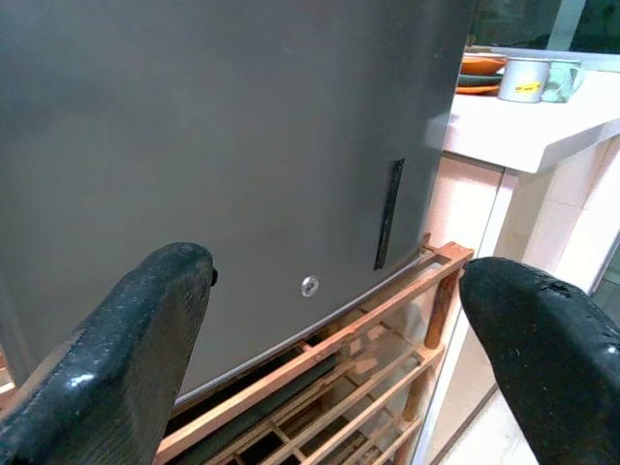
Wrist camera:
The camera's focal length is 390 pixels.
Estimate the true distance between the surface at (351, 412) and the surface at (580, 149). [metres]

0.499 m

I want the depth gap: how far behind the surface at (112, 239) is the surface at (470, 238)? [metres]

0.327 m

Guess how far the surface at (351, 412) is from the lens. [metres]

0.546 m

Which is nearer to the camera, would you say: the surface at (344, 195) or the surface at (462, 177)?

the surface at (344, 195)

